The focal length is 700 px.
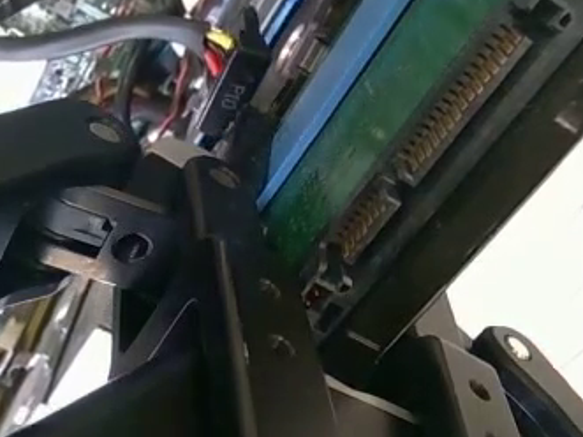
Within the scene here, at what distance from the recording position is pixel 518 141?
0.095 meters

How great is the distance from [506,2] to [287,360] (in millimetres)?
54

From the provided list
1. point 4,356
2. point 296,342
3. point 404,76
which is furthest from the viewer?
point 4,356

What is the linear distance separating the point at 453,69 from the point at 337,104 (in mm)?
30

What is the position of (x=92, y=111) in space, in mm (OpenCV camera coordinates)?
(-33, -18, 113)

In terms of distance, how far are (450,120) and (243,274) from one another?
3.6cm

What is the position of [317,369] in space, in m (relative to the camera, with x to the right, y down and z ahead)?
(0.003, 0.018, 0.084)

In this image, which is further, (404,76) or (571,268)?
(571,268)

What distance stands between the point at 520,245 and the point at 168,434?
368mm

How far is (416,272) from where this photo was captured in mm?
107

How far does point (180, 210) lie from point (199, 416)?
39mm

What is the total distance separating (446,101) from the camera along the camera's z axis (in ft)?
0.322

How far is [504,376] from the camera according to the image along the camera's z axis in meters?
0.116

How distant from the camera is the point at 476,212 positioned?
10.1 centimetres

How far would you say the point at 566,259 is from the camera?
16.42 inches

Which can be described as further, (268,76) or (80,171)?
(268,76)

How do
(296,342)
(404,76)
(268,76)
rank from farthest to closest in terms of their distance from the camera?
(268,76) > (404,76) > (296,342)

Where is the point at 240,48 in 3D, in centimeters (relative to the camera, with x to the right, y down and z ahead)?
(-1.2, -3.8, 15.6)

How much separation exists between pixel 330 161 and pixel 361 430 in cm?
4.5

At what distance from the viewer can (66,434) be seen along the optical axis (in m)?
0.068

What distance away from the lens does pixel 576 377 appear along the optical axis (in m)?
0.469

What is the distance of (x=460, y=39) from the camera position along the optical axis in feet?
0.318

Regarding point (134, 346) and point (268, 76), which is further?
point (268, 76)
